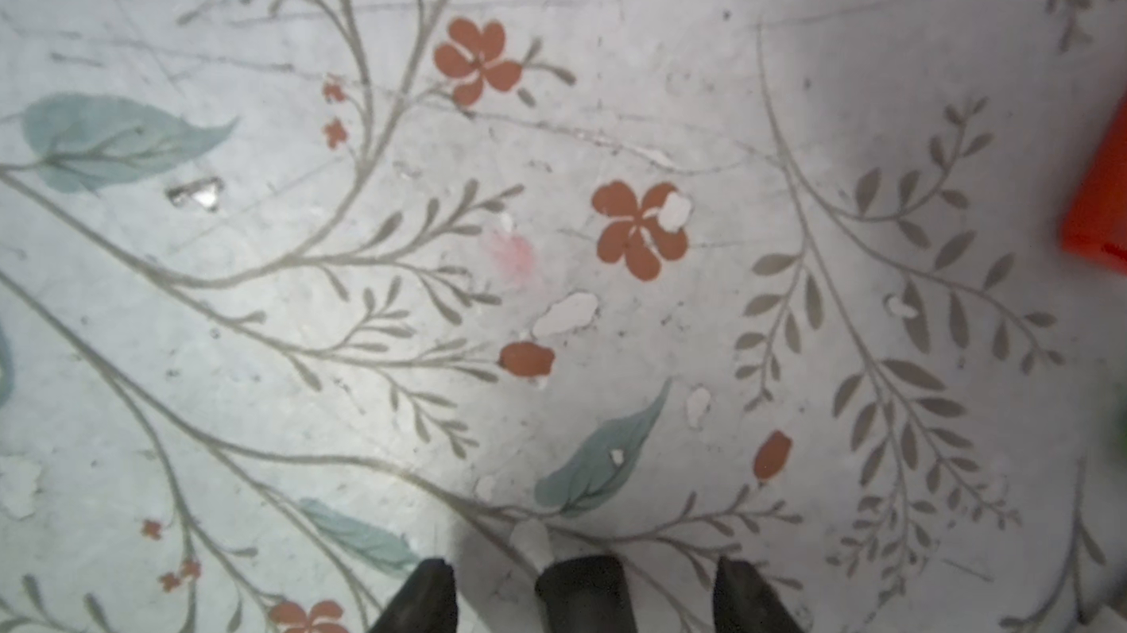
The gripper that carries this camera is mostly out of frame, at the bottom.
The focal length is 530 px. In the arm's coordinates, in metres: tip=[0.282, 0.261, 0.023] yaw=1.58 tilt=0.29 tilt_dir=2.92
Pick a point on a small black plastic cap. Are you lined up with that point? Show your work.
Small black plastic cap: pixel (585, 607)
Where the gripper would land: (586, 582)
Offset right in the image ≈ 0.000 m
Offset up in the image ≈ -0.004 m
Image right, in the arm's axes = (cos(yaw), sin(yaw)) = (cos(1.58), sin(1.58)) = (-0.009, 1.000)
Image up, in the arm's axes = (-sin(yaw), cos(yaw)) = (-1.000, -0.009)
Move = offset right × image right + offset up × image up = 0.000 × (-0.009, 1.000) + (-0.004) × (-1.000, -0.009) = (0.004, 0.000) m
Target = tip + move = (0.282, 0.261) + (0.004, 0.000) = (0.286, 0.261) m
Distance to move = √(0.004² + 0.000²) = 0.004 m
Lined up (within 0.02 m)? 0.004 < 0.02, so yes
